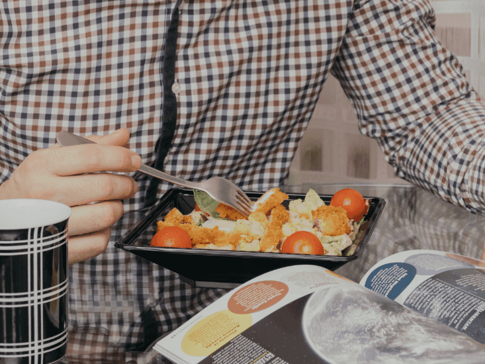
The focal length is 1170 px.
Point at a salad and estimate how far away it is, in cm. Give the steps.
Position in the image: (269, 224)
Endpoints: (157, 229), (363, 219)
Apparent size = √((363 - 157)² + (229 - 219)²) = 206 px
Physical size ≈ 16.7 cm
Depth = focal length · physical size / apparent size = 1170 · 16.7 / 206 = 94.8 cm
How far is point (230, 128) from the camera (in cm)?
122.0
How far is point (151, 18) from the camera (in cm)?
112.9
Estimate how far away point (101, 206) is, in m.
0.915
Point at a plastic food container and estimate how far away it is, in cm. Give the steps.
Position in the image: (229, 260)
Endpoints: (114, 245), (363, 247)
Apparent size = √((363 - 114)² + (247 - 245)²) = 249 px
Physical size ≈ 19.0 cm
Depth = focal length · physical size / apparent size = 1170 · 19.0 / 249 = 89.3 cm
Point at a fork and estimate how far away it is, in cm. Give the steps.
Position in the image: (208, 184)
Endpoints: (56, 134), (251, 202)
Apparent size = √((251 - 56)² + (202 - 134)²) = 207 px
Physical size ≈ 17.8 cm
Depth = focal length · physical size / apparent size = 1170 · 17.8 / 207 = 100.6 cm
